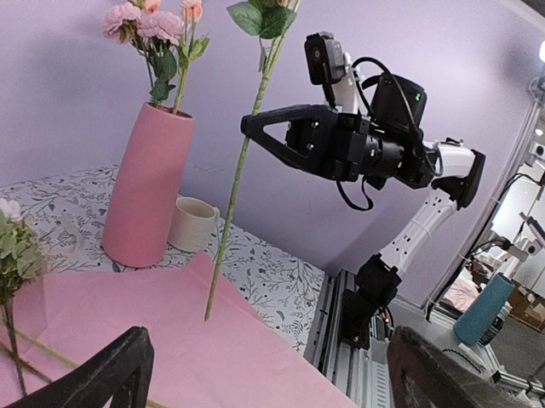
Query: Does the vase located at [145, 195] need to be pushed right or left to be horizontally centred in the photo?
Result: Right
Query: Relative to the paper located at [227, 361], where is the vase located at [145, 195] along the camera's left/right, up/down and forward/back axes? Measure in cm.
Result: Left by 13.2 centimeters, up by 23.9 centimeters and forward by 5.1 centimeters
